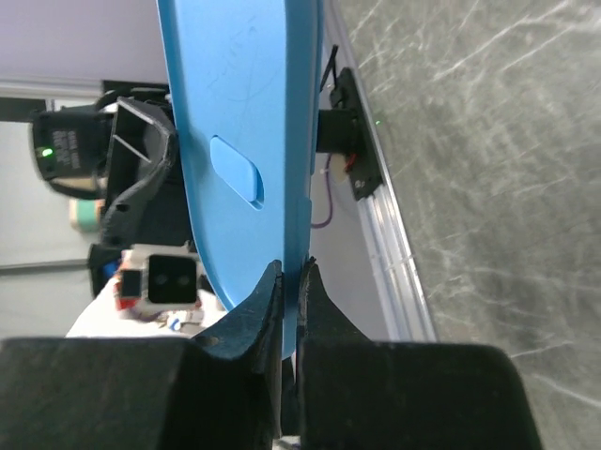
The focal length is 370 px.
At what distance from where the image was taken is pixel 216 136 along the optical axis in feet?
0.534

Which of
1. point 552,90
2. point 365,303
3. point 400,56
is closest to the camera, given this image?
point 552,90

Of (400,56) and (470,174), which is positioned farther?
(400,56)

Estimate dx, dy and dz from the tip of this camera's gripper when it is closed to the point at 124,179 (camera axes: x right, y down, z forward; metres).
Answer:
(-0.113, -0.047, 0.088)

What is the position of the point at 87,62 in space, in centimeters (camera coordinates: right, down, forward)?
(-54.0, -39.6, 89.8)

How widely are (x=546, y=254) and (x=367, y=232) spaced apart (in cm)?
26.7

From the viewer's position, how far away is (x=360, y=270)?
56.0cm

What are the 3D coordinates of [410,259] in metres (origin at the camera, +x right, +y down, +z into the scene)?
(0.124, 0.043, 0.441)

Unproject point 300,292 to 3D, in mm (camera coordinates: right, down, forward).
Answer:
(-2, 20, 108)

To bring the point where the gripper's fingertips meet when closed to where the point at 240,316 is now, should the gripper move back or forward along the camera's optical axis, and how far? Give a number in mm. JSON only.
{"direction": "back", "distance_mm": 59}

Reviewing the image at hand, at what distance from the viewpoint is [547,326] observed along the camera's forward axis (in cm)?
28.3

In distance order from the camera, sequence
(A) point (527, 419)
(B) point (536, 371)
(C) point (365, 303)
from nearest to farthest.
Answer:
(A) point (527, 419) → (B) point (536, 371) → (C) point (365, 303)

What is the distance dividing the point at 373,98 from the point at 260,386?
494 mm

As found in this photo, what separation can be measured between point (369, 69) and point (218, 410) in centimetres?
52.7

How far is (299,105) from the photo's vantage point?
0.321ft

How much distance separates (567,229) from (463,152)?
0.404ft

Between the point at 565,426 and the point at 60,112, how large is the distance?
45.5 centimetres

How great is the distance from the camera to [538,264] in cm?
28.7

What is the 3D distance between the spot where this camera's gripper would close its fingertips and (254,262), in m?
0.025

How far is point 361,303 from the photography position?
56.2 cm

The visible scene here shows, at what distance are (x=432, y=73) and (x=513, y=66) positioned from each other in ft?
0.337

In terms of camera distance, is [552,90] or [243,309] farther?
[552,90]

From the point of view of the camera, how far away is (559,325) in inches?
10.78

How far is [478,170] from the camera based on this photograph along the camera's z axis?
33.9 cm

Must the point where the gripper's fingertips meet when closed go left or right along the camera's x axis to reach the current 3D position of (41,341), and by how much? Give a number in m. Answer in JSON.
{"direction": "left", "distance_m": 0.020}

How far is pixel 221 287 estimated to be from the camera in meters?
0.216

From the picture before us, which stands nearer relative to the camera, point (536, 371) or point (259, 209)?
point (259, 209)
